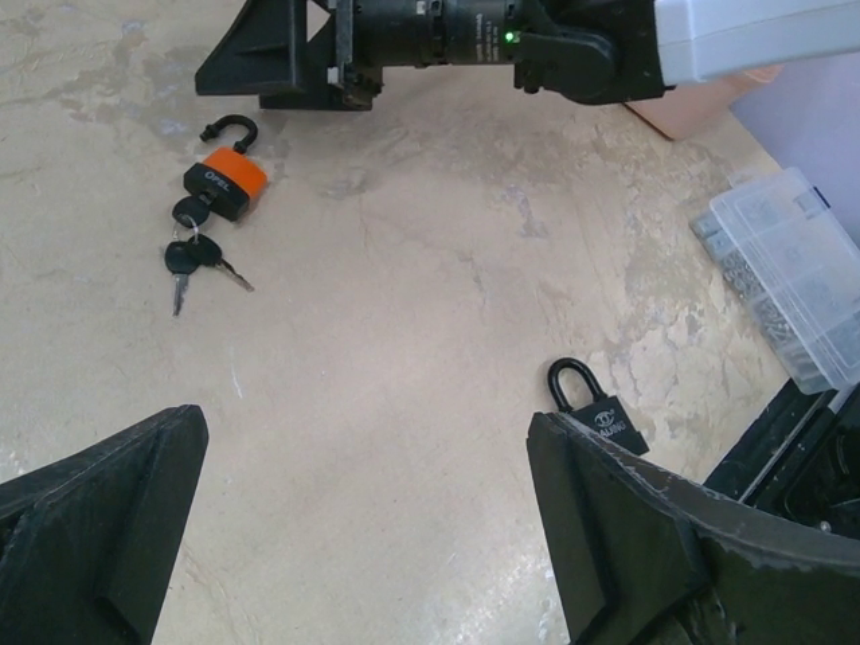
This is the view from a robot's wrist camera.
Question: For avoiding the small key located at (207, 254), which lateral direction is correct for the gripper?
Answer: right

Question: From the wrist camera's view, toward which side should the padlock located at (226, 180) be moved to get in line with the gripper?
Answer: right

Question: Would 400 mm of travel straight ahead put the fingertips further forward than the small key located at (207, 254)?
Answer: yes

